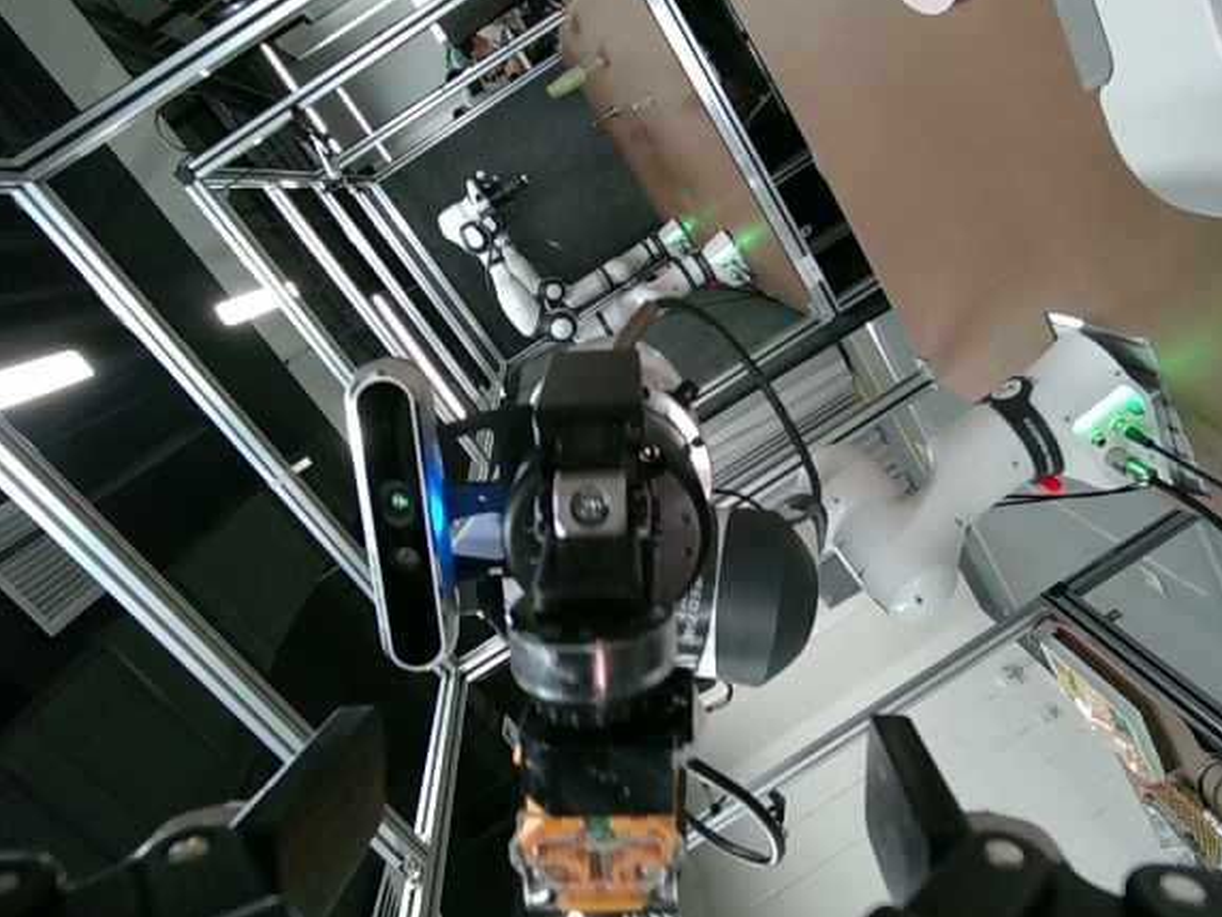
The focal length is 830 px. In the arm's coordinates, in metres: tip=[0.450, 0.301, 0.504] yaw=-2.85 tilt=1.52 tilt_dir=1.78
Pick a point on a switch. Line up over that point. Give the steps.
Switch: at (597, 856)
Going straight down, the gripper lands: right of the picture
Error right in the picture ≈ 0.077 m (measured parallel to the ground, though from here the point appears left of the landing spot)
Error up in the picture ≈ -0.153 m
Picture right, in the arm's axes = (cos(yaw), sin(yaw)) = (cos(-2.85), sin(-2.85)) = (-0.958, -0.287)
Picture up, in the arm's axes = (-sin(yaw), cos(yaw)) = (0.287, -0.958)
Move = error right * picture right + error up * picture up = 0.077 * (-0.958, -0.287) + (-0.153) * (0.287, -0.958) = (-0.118, 0.124) m
New position = tip + move = (0.450, 0.301) + (-0.118, 0.124) = (0.332, 0.425) m
Length of the move = sqrt((-0.118)^2 + 0.124^2) = 0.171 m
Already lined up (within 0.02 m)? 0.171 >= 0.02, so no
